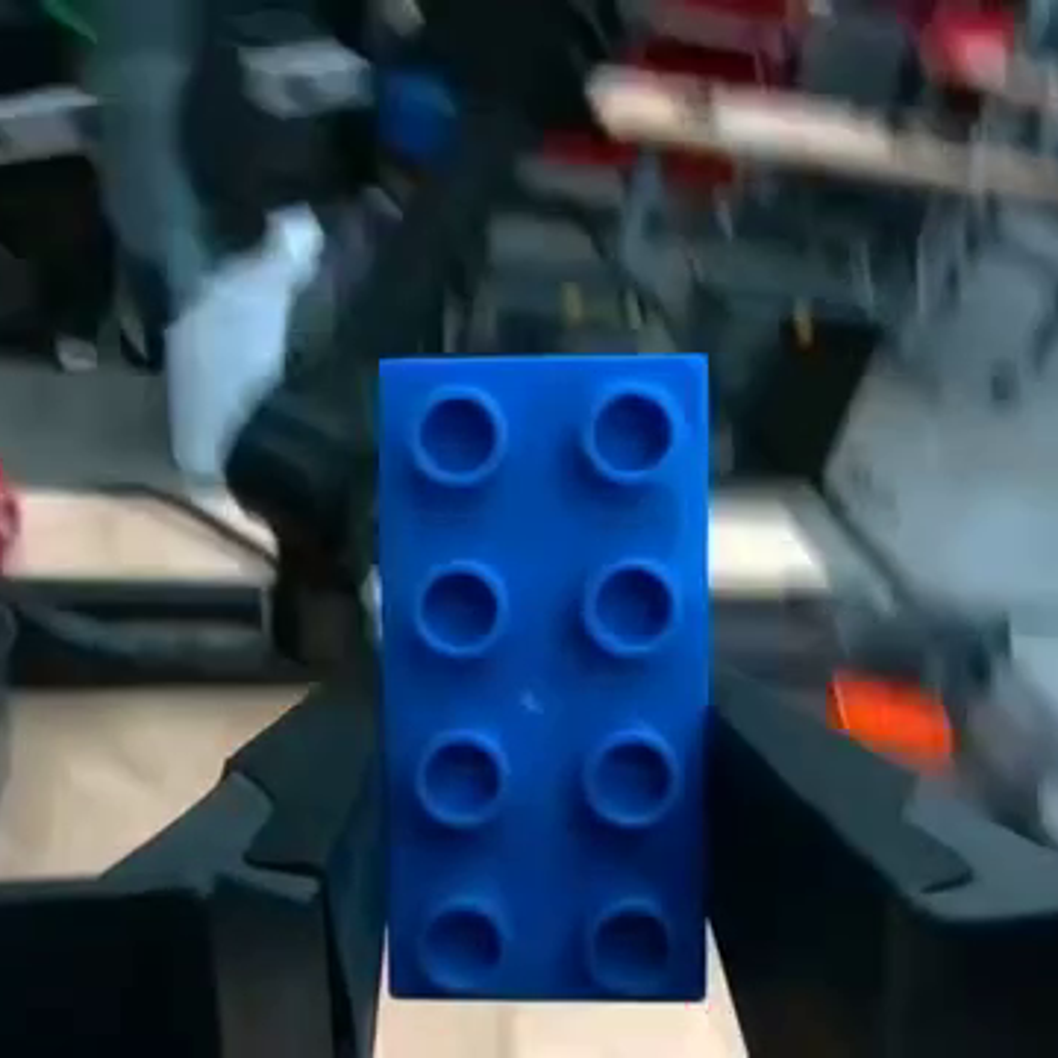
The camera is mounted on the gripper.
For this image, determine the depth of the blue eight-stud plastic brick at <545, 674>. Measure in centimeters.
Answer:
~9 centimeters
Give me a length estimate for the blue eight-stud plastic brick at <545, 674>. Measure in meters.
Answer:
~0.06 meters
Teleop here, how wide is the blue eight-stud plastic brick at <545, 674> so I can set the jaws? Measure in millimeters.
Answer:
~29 millimeters
